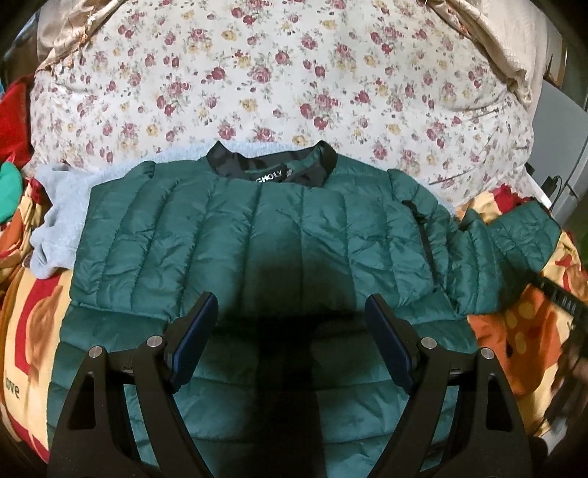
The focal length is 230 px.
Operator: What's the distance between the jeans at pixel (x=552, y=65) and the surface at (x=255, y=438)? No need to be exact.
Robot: not in view
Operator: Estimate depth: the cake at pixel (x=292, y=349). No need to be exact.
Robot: not found
Operator: Give the pixel coordinates of a dark green quilted jacket.
Robot: (x=257, y=228)
